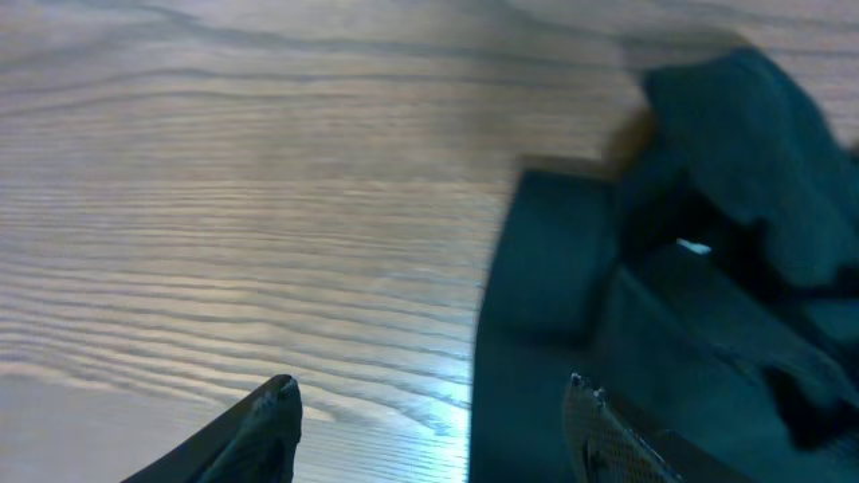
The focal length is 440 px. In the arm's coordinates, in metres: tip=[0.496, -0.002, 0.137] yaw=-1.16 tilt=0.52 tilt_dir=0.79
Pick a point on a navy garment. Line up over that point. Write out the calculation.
Navy garment: at (708, 321)
Going straight down, the gripper lands at: (485, 310)
Error right in the image ≈ 0.105 m
Error up in the image ≈ 0.000 m
Image right, in the arm's axes = (cos(yaw), sin(yaw)) = (cos(-1.16), sin(-1.16)) = (0.399, -0.917)
Image up, in the arm's axes = (-sin(yaw), cos(yaw)) = (0.917, 0.399)
Move = error right × image right + error up × image up = 0.105 × (0.399, -0.917) + 0.000 × (0.917, 0.399) = (0.042, -0.096) m
Goal = tip + move = (0.496, -0.002) + (0.042, -0.096) = (0.538, -0.098) m
Length of the move = √(0.042² + (-0.096)²) = 0.105 m
Lined up before the move (within 0.02 m)? 0.105 ≥ 0.02, so no
